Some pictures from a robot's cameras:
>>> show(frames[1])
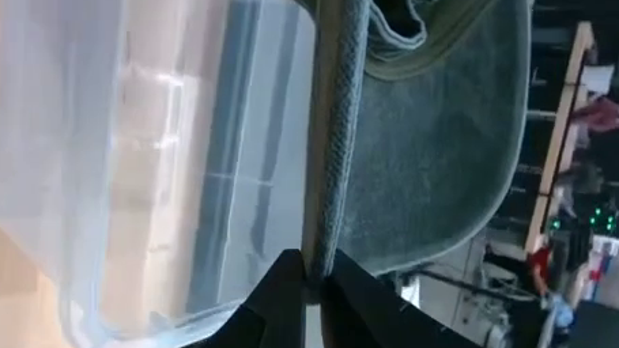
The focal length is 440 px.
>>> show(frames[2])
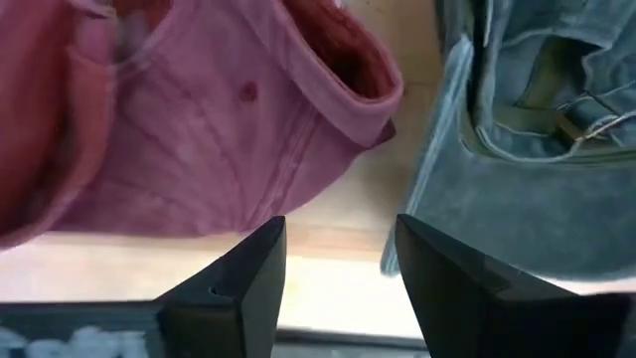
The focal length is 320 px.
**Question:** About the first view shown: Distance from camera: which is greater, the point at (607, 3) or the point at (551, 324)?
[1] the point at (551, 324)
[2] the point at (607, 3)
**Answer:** 2

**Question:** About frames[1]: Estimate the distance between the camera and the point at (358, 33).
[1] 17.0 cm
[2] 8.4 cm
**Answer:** 2

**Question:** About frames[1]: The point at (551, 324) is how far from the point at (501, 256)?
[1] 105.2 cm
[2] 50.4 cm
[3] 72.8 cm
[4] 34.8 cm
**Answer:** 2

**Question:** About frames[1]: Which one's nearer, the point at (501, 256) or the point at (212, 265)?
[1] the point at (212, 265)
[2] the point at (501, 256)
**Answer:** 1

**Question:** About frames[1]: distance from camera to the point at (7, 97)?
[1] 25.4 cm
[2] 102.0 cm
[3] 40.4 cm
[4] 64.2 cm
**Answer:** 1

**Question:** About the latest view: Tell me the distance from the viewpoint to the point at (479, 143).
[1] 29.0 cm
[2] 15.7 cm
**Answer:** 2

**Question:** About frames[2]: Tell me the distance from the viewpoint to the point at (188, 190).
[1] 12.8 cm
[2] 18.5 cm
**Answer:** 2

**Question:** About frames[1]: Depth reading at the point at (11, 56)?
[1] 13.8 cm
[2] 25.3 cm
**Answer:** 2

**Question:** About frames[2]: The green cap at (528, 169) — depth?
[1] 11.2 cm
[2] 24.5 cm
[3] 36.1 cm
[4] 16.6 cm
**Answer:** 4

